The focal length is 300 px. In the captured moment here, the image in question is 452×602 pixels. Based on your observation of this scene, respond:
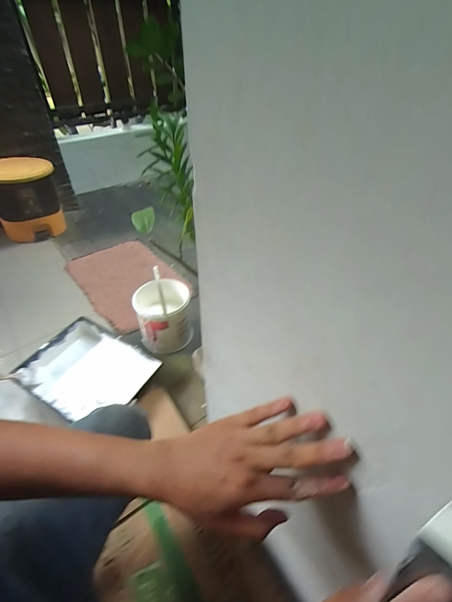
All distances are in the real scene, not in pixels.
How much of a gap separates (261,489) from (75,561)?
360 millimetres

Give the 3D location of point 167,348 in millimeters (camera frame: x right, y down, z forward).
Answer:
(-201, 163, 1018)

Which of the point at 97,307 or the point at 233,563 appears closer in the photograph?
the point at 233,563

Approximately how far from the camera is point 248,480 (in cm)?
24.1

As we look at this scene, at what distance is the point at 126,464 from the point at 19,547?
27.2 centimetres

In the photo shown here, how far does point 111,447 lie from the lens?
0.998 ft

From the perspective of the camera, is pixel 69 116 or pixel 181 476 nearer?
pixel 181 476

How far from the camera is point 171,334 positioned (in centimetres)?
97.8

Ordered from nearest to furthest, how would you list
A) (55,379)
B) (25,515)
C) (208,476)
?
(208,476)
(25,515)
(55,379)

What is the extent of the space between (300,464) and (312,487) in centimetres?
2.4

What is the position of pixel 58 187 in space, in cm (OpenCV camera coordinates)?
(-97.1, -65.9, 172.5)

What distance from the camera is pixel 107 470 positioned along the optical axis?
281mm

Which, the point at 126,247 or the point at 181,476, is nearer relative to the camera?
the point at 181,476

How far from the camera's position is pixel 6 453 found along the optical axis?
0.297 metres

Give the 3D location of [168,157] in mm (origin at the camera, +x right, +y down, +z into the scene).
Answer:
(-130, -326, 673)

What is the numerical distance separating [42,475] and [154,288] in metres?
0.776

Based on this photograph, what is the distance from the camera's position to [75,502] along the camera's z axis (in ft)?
1.484

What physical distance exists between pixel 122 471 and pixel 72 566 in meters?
0.267

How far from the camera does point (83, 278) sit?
1.337 metres

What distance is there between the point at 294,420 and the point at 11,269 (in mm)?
1619

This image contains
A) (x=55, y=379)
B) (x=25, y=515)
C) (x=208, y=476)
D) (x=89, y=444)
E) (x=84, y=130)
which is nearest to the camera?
(x=208, y=476)

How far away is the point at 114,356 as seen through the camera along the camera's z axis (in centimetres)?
95.9

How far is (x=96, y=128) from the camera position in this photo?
7.365 ft
